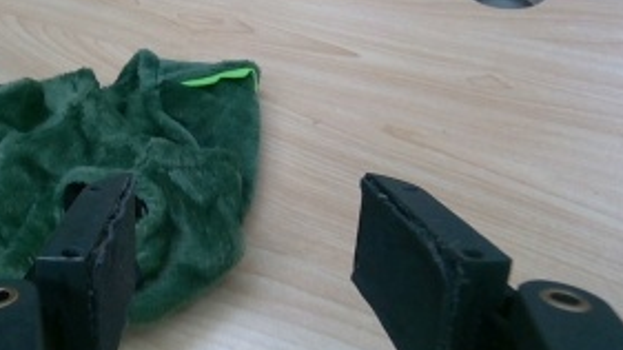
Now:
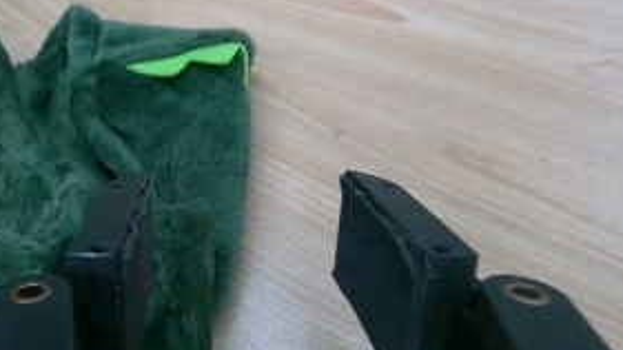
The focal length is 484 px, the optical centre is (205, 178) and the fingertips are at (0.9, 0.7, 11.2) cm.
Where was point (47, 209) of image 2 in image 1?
[138, 159]
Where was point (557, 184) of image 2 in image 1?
[454, 145]
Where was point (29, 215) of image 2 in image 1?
[126, 165]
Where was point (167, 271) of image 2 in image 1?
[215, 177]
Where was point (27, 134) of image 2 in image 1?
[118, 123]
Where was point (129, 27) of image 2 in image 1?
[177, 63]
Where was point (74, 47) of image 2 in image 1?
[143, 74]
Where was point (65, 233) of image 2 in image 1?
[153, 166]
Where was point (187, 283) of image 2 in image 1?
[227, 182]
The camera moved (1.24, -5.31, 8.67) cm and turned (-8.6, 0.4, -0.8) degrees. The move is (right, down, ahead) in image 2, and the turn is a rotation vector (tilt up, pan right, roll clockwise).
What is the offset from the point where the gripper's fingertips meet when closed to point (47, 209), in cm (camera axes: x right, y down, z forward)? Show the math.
In image 1: (138, 159)
Lens distortion: small
Without the rotation = (138, 159) rotated by (8.6, -0.4, 0.8) degrees = (134, 84)
Parallax in y = 84 - 209 = -125 px
Pixels from centre = 84 - 178 = -94 px
Depth = (focal length · move down - pixels from centre · move ahead) / parallax = (484 · (-5.31) - (-94) · 8.67) / (-125) = (-2570.04 - (-814.98)) / (-125) = -1755.06 / (-125) = 14.0 cm
Right of the camera = (x - centre x) · depth / focal length = (47 - 205) · 14.0 / 484 = -4.6 cm
Down from the camera = (y - centre y) · depth / focal length = (209 - 178) · 14.0 / 484 = 0.9 cm
Offset = (right, down, depth) - fingertips = (-4.6, 0.9, 14.0) - (0.9, 0.7, 11.2) = (-5.5, 0.2, 2.8) cm
If I closed now, would that point be between the fingertips? no
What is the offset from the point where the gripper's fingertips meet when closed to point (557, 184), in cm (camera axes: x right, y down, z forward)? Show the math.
In image 1: (454, 145)
Lens distortion: small
Without the rotation = (454, 145) rotated by (8.6, -0.4, 0.8) degrees = (456, 75)
Parallax in y = 75 - 184 = -109 px
Pixels from centre = 75 - 178 = -103 px
Depth = (focal length · move down - pixels from centre · move ahead) / parallax = (484 · (-5.31) - (-103) · 8.67) / (-109) = (-2570.04 - (-893.01)) / (-109) = -1677.03 / (-109) = 15.4 cm
Right of the camera = (x - centre x) · depth / focal length = (557 - 205) · 15.4 / 484 = 11.2 cm
Down from the camera = (y - centre y) · depth / focal length = (184 - 178) · 15.4 / 484 = 0.2 cm
Offset = (right, down, depth) - fingertips = (11.2, 0.2, 15.4) - (0.9, 0.7, 11.2) = (10.3, -0.5, 4.2) cm
If I closed now, would that point be between the fingertips? no
